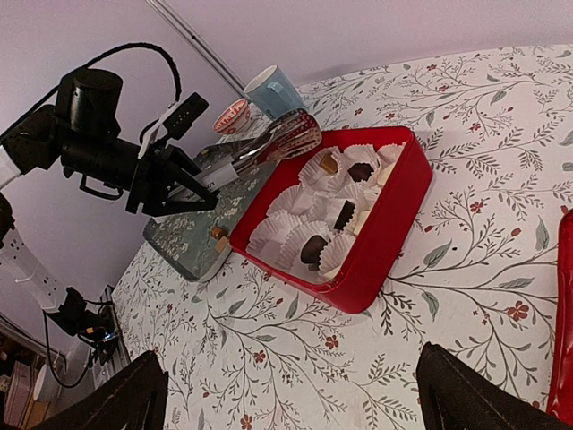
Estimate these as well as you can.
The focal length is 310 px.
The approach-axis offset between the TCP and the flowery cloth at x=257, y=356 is 14.7 centimeters.
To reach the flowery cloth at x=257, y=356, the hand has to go left.
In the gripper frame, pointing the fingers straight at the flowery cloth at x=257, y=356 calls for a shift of 3.4 centimeters to the left and 17.9 centimeters down.
